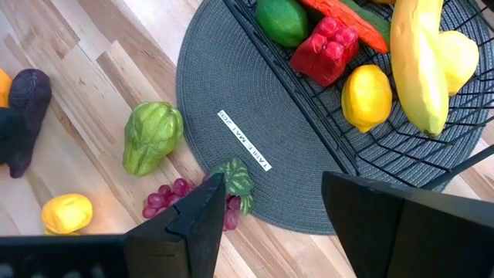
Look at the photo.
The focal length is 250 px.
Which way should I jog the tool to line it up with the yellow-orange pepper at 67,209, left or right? Hmm, left.
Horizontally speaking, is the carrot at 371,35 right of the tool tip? yes
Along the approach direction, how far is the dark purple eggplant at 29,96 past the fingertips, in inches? 9.6 inches more.
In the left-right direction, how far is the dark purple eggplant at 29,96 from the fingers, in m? I'd say 0.317 meters to the left.
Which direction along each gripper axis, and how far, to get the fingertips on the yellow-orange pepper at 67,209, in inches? It's 9.9 inches to the left, 5.6 inches down and 6.9 inches forward.
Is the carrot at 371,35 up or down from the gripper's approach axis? To aim directly at the carrot at 371,35, the end effector must shift, in its own frame, up.
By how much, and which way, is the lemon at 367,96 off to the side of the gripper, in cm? Should be 10.8 centimeters to the right.
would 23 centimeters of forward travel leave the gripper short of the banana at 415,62 no
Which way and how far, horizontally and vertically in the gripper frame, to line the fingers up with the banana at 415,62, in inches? The in-plane displacement from the gripper axis to the banana at 415,62 amounts to 5.5 inches to the right and 1.6 inches up.
